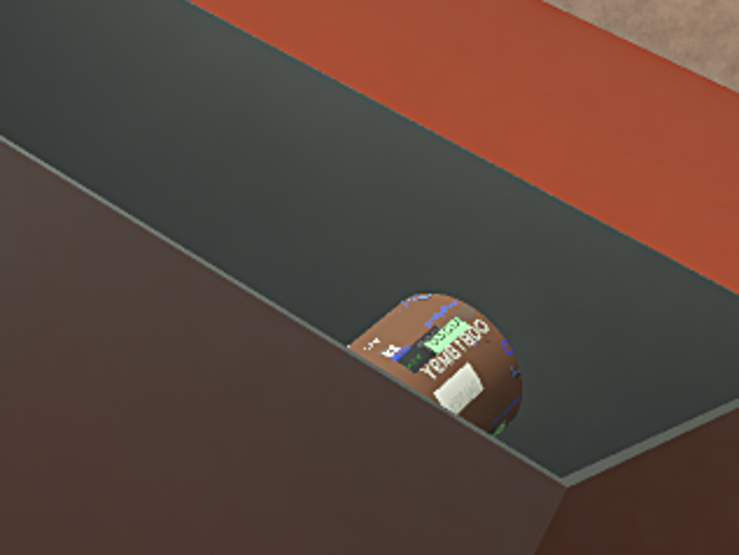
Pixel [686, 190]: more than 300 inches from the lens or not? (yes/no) No
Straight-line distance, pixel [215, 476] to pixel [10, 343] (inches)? Roughly 4.0 inches
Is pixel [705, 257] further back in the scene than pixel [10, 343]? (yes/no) Yes
